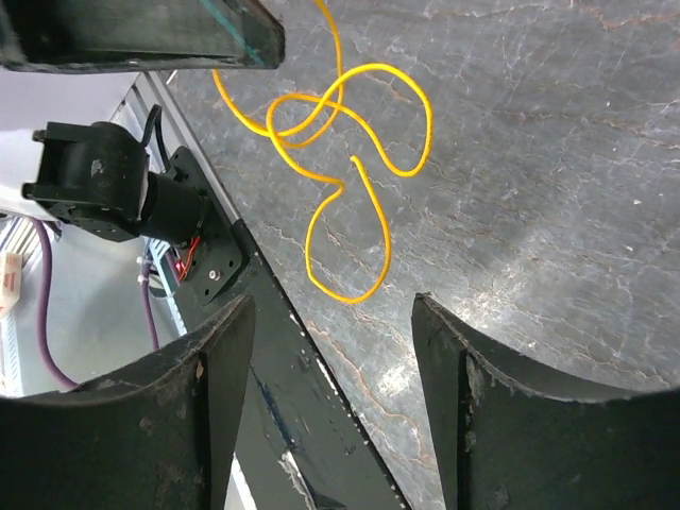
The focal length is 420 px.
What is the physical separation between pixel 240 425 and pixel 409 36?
35.1 centimetres

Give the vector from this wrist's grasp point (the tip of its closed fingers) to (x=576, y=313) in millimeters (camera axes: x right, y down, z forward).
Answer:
(135, 14, 80)

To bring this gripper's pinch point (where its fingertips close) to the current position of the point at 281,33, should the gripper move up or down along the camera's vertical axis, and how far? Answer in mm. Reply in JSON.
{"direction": "up", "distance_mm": 93}

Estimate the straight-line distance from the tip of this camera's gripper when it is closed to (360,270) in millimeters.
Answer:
168

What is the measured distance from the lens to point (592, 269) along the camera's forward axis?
22.9 centimetres

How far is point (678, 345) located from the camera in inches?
7.92

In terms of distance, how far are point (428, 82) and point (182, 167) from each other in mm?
293

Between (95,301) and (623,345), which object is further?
(95,301)

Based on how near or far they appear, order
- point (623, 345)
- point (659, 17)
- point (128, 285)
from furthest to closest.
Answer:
point (128, 285) → point (659, 17) → point (623, 345)

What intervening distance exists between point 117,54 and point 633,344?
10.28 inches

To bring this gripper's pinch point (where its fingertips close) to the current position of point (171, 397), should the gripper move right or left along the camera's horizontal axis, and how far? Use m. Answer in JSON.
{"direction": "left", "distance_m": 0.027}

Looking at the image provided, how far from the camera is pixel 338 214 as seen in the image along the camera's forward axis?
1.115 feet

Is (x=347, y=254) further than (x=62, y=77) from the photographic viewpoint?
No

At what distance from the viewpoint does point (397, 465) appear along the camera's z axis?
0.269 meters

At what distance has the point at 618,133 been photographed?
23.5 cm

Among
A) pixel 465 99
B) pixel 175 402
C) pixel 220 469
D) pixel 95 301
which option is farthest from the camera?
pixel 95 301

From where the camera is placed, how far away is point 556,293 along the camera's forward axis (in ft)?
0.777

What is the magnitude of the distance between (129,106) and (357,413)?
0.555m

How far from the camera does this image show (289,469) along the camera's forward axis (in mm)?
312

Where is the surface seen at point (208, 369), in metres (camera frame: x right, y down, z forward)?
(-0.028, 0.025, 0.091)

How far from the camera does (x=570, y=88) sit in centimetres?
25.5

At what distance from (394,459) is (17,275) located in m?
0.719

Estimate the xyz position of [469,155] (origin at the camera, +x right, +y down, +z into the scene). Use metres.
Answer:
(0.090, -0.069, 0.285)

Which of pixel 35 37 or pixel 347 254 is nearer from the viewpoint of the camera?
pixel 35 37

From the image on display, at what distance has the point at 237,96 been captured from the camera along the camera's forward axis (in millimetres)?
457

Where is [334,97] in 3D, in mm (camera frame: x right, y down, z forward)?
(-4, -141, 369)

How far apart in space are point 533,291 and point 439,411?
164mm
